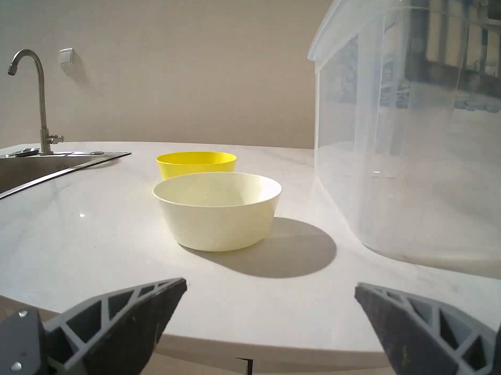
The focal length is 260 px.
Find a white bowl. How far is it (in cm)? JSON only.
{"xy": [215, 211], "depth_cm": 19.2}
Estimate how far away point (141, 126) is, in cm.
115.3
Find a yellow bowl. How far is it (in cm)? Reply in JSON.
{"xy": [172, 164], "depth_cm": 33.0}
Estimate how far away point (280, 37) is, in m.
1.018
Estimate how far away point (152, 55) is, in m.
1.040
